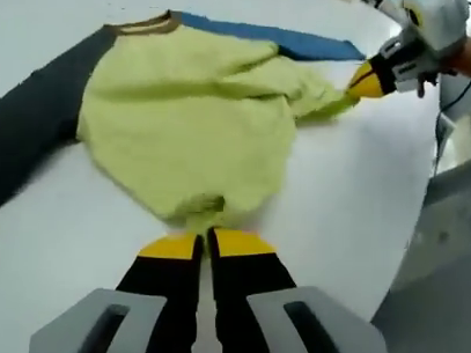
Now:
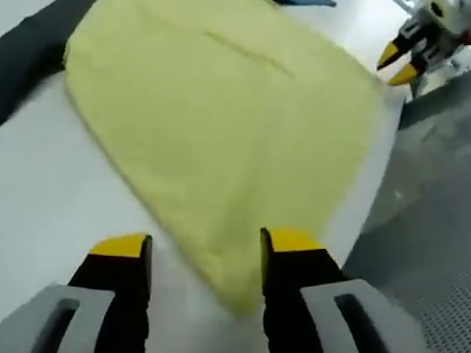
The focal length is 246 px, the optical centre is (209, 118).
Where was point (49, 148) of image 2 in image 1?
[47, 237]
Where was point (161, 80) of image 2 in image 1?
[167, 170]
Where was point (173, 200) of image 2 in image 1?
hidden
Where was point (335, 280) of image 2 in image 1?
on the gripper
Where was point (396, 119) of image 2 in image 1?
[418, 196]
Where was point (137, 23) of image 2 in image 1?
[147, 91]
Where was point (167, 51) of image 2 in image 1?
[177, 131]
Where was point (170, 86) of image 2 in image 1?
[177, 178]
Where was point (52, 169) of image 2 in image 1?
[51, 260]
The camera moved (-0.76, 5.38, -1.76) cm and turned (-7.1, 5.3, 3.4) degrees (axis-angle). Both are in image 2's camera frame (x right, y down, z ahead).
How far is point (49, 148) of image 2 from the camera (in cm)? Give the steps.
Same point in image 1: (47, 237)
Lens distortion: too large to triangulate
Estimated depth: about 15.0 cm
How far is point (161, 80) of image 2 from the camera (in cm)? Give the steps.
Same point in image 1: (167, 170)
Lens distortion: small
With the camera's turn undone = (167, 170) rotated by (7.1, -5.3, -3.4) degrees = (146, 143)
Shift in y = 143 - 80 = 63 px
Pixels from centre = 143 - 118 = 25 px
Depth = (focal length * move down - pixels from centre * move ahead) / shift = (246 * 5.38 - 25 * (-1.76)) / 63 = (1323.48 - (-44)) / 63 = 1367.48 / 63 = 21.7 cm
